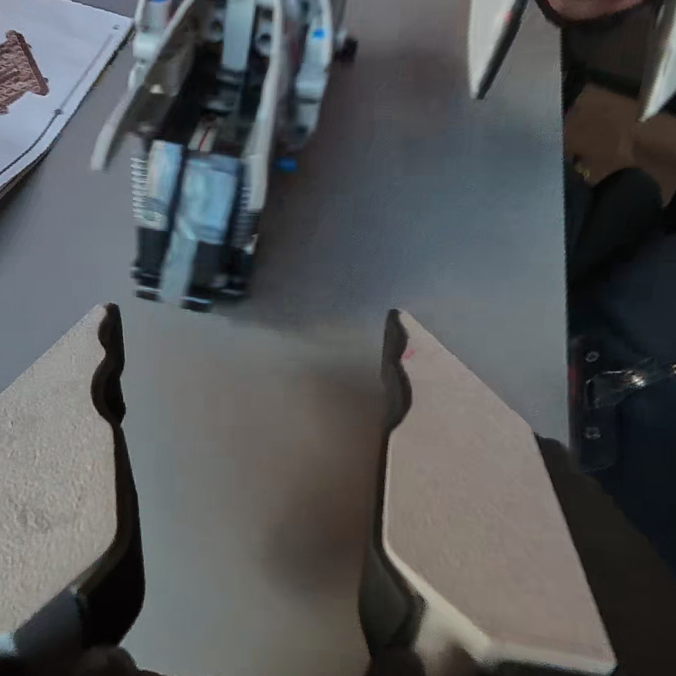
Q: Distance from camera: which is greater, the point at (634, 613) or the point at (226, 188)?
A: point at (226, 188)
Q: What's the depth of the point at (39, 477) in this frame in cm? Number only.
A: 7.6
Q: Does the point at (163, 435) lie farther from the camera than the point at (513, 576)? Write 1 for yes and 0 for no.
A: 1
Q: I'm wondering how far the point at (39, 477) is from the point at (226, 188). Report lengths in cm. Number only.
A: 9.9
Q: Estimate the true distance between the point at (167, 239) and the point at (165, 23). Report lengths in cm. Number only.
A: 6.4
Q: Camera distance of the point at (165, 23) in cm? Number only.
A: 16.5
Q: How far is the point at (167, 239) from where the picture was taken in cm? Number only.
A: 16.3
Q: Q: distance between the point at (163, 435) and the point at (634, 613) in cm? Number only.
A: 13.9
